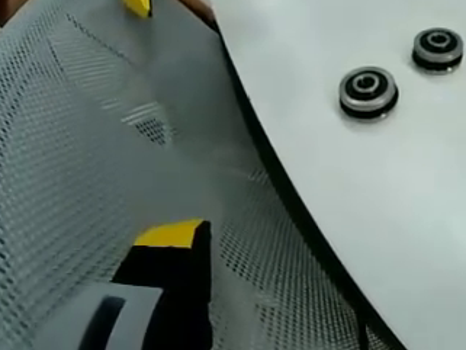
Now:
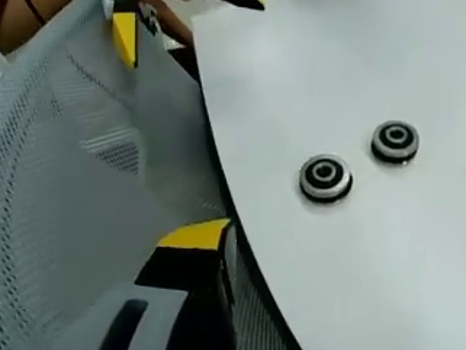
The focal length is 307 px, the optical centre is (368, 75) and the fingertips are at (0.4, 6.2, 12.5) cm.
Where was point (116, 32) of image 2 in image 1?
out of view
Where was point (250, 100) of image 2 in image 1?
[272, 37]
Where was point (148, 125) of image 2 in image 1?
[164, 76]
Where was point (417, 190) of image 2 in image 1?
[465, 102]
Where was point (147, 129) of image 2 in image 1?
[163, 81]
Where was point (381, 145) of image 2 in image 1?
[423, 52]
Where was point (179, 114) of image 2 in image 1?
[197, 63]
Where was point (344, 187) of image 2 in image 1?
[390, 97]
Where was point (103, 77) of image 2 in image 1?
[111, 38]
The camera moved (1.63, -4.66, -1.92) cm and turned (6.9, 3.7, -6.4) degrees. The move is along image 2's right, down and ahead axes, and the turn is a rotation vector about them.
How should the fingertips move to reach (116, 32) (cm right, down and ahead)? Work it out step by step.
Match in image 1: out of view, so can't triangulate
Depth ≈ 17.7 cm
Right of the camera ≈ -19.4 cm
Down from the camera ≈ -3.3 cm
Offset = (right, down, depth) - fingertips = (-19.4, -3.3, 17.7) - (0.4, 6.2, 12.5) = (-19.8, -9.5, 5.2) cm
Between the fingers? no
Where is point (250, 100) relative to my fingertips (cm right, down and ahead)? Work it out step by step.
Match in image 1: (272, 37)
Lens distortion: too large to triangulate
Depth ≈ 33.2 cm
Right of the camera ≈ -13.5 cm
Down from the camera ≈ 2.9 cm
Offset = (right, down, depth) - fingertips = (-13.5, 2.9, 33.2) - (0.4, 6.2, 12.5) = (-13.9, -3.3, 20.7) cm
Between the fingers? no
